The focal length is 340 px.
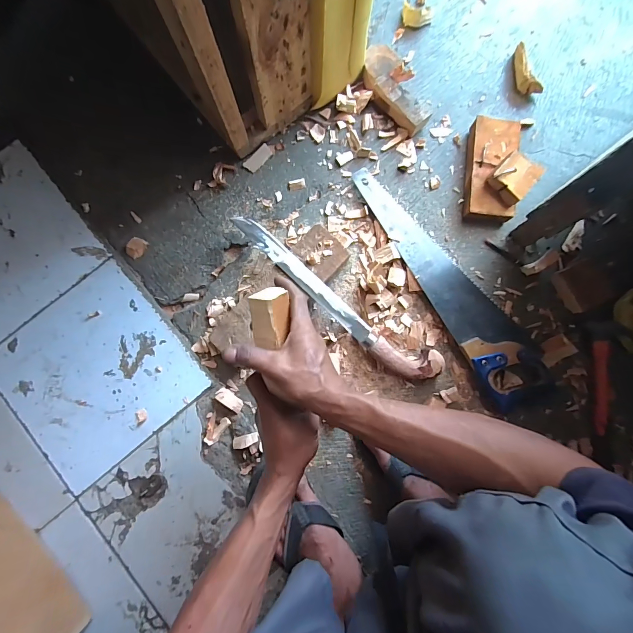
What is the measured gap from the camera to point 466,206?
1.972ft

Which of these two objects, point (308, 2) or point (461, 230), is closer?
point (308, 2)

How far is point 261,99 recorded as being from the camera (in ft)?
1.74

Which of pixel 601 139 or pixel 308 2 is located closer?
pixel 308 2

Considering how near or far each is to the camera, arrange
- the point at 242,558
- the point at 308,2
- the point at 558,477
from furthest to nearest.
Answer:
the point at 308,2
the point at 242,558
the point at 558,477

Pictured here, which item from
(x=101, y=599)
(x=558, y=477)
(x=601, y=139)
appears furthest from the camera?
(x=601, y=139)

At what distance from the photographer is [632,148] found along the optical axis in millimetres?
372

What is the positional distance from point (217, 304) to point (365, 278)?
26.3 cm

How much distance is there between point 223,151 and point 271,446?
521 millimetres

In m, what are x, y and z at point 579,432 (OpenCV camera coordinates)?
(0.439, 0.194, 0.572)

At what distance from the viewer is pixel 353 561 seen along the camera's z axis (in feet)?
1.67

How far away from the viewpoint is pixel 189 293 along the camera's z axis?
24.32 inches

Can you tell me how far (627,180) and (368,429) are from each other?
0.41 meters

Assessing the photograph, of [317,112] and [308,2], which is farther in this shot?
[317,112]

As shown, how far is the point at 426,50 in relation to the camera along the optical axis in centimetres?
64.9

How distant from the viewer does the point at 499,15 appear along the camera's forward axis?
64.4 centimetres

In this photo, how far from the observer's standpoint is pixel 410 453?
34.4 cm

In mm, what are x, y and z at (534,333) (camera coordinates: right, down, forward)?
(377, 30, 591)

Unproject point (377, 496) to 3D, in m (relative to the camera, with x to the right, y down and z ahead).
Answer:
(0.100, 0.298, 0.566)

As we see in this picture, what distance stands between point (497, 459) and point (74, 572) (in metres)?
0.67

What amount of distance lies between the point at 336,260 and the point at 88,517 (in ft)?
1.93

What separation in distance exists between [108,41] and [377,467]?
91.4 centimetres

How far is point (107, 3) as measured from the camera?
646mm
